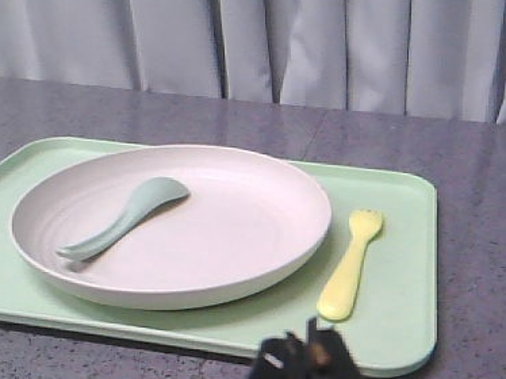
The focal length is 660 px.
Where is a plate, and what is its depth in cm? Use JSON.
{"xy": [255, 218], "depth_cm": 52.5}
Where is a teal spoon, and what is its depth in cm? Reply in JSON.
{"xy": [157, 191], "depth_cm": 52.9}
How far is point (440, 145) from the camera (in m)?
0.70
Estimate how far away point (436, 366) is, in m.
0.39
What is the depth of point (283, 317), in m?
0.42
